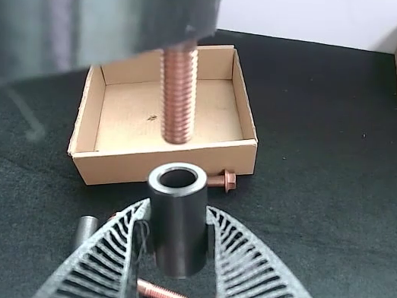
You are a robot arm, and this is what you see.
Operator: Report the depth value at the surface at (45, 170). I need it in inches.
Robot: about 12.7 in
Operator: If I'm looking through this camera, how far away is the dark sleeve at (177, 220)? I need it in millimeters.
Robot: about 110 mm
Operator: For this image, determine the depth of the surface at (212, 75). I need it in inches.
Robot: about 15.9 in
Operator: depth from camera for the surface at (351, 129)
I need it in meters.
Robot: about 0.361 m
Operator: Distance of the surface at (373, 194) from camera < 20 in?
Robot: yep
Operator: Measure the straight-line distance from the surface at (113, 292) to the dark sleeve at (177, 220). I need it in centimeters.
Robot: about 3.1 cm
